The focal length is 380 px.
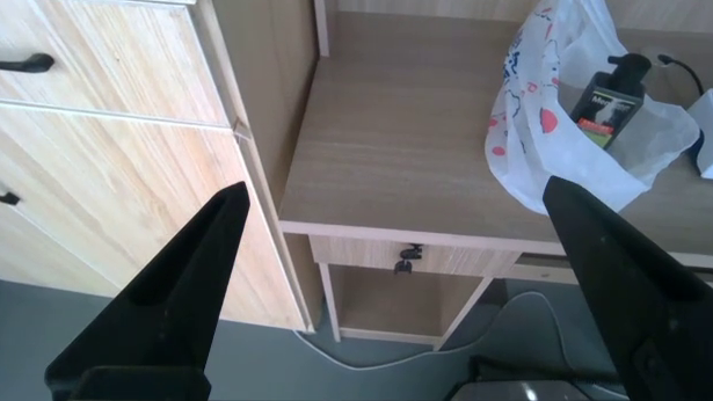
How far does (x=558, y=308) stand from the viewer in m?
1.11

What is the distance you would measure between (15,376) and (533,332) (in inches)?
55.10

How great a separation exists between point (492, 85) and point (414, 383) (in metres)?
0.77

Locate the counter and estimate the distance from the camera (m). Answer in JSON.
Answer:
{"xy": [393, 144], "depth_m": 0.537}

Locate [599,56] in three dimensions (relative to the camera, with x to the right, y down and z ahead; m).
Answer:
(0.355, -0.211, 0.566)

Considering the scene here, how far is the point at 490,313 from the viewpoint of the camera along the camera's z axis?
110.6 centimetres

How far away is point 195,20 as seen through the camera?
30.7cm

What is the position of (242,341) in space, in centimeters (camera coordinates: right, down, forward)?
(-31.5, 39.1, 106.4)

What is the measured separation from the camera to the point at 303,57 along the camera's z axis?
1.898 feet

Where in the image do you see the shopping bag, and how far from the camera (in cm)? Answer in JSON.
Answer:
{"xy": [528, 131], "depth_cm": 46.4}

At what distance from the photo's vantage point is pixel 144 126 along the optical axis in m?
0.42

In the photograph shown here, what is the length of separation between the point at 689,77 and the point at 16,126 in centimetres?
96.3

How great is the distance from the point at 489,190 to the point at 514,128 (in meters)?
0.08

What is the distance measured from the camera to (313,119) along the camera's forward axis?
56.2cm

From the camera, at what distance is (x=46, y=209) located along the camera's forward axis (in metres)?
0.62

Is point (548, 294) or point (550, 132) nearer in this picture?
point (550, 132)

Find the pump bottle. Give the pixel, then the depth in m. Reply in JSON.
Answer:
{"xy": [616, 100], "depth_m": 0.466}

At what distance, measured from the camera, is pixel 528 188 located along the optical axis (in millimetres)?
446

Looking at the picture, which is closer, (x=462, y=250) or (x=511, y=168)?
(x=511, y=168)
